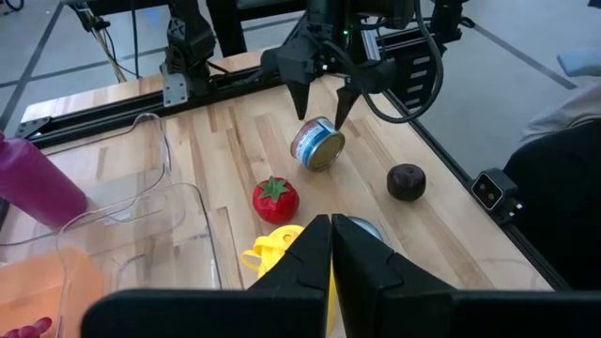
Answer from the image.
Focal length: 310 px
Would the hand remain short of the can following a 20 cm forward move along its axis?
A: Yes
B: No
A: Yes
